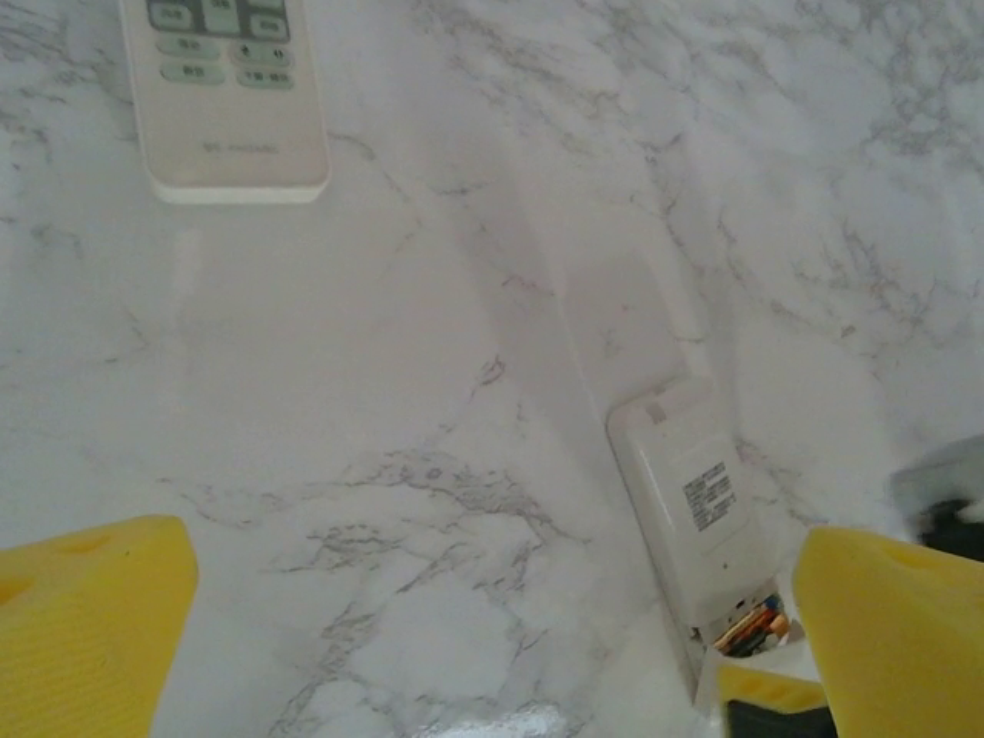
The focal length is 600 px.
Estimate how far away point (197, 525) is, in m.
0.180
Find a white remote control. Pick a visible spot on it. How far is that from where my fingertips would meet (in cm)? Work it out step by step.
Where the fingertips would meet: at (496, 554), depth ≈ 9.5 cm
White remote control: at (226, 99), depth ≈ 18.2 cm
Forward = object depth - fingertip depth = 18.2 - 9.5 = 8.7 cm
Right of the fingertips ≈ -8.1 cm
Down from the fingertips ≈ -11.1 cm
Total distance = √(forward² + right² + down²) = √(8.7² + (-8.1)² + (-11.1)²) = 16.3 cm
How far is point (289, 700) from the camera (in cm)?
18.5
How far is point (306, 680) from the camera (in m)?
0.188
